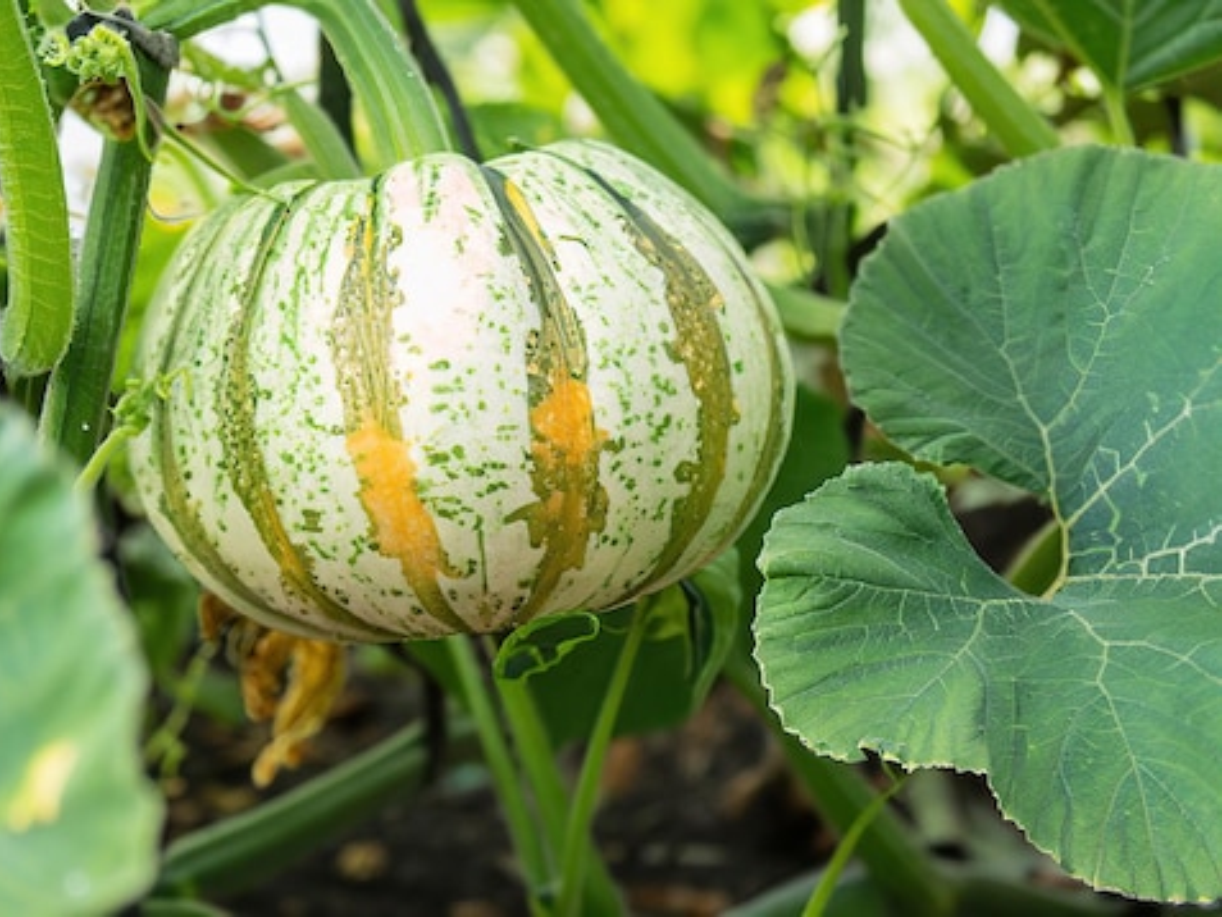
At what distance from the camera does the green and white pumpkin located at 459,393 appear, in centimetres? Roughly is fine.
75cm

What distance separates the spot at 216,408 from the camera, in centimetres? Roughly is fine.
78cm

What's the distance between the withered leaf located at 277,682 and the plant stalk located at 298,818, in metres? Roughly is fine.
0.19m

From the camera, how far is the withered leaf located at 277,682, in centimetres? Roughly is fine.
95cm

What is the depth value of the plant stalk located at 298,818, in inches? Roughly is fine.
45in

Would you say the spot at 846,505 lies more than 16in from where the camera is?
yes

